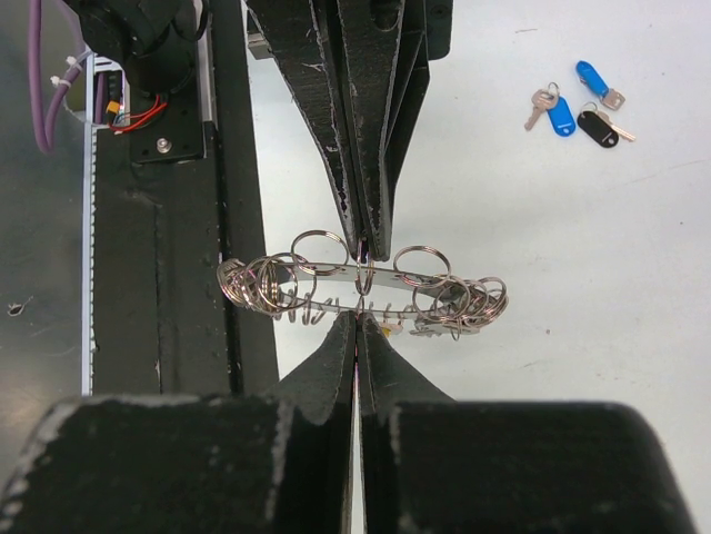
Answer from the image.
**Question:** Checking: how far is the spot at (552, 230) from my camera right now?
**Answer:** In this image, the depth of the spot at (552, 230) is roughly 0.421 metres.

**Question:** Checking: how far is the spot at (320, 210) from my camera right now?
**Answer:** In this image, the depth of the spot at (320, 210) is roughly 0.424 metres.

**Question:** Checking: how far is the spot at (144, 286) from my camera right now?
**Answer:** In this image, the depth of the spot at (144, 286) is roughly 0.397 metres.

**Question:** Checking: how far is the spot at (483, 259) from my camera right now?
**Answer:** In this image, the depth of the spot at (483, 259) is roughly 0.413 metres.

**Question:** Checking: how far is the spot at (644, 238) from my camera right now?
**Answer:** In this image, the depth of the spot at (644, 238) is roughly 0.420 metres.

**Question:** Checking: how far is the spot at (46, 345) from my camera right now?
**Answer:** In this image, the depth of the spot at (46, 345) is roughly 0.383 metres.

